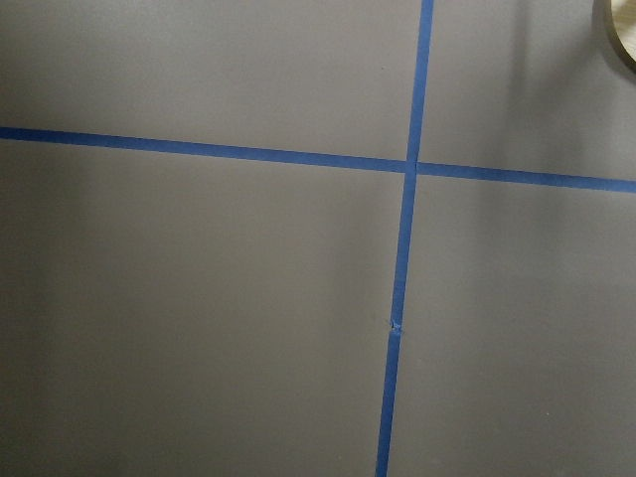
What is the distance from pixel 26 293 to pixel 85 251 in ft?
0.20

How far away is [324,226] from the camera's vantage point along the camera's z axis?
379mm

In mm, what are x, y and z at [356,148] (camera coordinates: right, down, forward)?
(31, -75, 376)

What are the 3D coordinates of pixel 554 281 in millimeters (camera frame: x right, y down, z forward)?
(192, 33, 377)

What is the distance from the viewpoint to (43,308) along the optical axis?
38.6 centimetres

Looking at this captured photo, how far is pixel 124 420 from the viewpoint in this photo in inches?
15.30

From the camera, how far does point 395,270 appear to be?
1.244 feet

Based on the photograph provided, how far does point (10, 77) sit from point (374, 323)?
362 millimetres

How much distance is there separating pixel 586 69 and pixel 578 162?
0.246ft

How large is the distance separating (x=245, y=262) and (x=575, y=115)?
0.29m

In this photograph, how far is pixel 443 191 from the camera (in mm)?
376

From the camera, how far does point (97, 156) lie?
380 millimetres

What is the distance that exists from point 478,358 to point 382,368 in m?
0.08

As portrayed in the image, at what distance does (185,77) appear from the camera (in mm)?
376

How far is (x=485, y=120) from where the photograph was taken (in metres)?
0.37

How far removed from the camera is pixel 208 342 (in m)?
0.39

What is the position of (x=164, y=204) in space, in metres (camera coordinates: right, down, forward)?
(-0.127, -0.030, 0.381)

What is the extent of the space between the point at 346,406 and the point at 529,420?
0.15 metres
